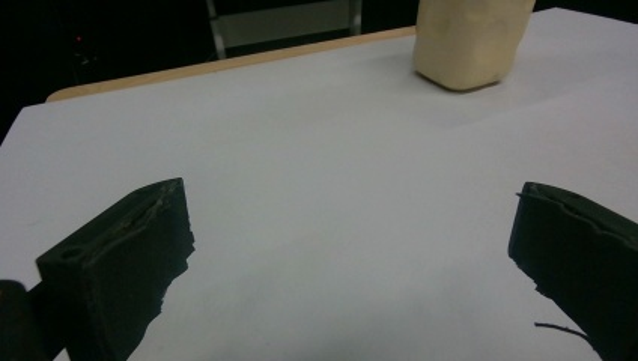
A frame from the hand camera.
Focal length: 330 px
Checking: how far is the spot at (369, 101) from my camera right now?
Maybe 0.322 metres.
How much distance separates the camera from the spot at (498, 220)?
It's about 0.197 metres away.
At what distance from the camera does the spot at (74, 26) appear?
Approximately 1.433 metres.
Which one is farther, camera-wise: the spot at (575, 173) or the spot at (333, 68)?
The spot at (333, 68) is the farther one.
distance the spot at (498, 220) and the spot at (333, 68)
They're about 0.266 metres apart.
